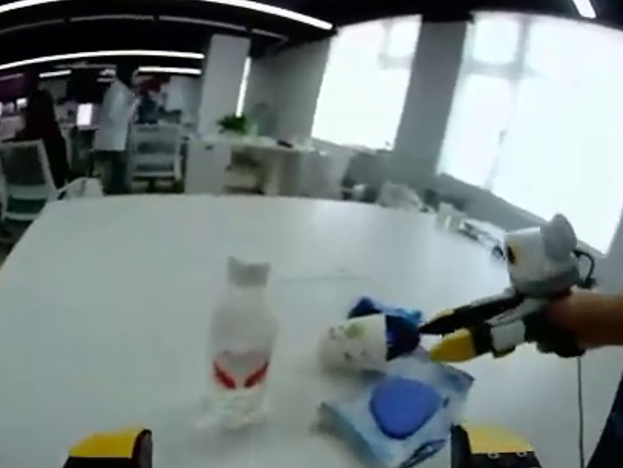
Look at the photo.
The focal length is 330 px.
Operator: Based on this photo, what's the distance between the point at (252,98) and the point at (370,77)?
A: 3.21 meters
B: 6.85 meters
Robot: A
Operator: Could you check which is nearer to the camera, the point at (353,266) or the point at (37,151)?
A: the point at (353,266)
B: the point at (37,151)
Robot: A
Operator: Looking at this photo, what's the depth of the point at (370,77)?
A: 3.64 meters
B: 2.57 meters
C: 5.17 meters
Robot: A
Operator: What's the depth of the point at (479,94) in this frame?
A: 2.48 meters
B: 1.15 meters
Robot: A
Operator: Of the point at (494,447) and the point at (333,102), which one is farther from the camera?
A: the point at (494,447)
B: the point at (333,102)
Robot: B
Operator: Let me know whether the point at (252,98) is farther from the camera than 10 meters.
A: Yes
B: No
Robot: B
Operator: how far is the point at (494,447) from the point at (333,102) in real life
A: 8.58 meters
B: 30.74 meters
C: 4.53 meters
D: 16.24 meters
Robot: C
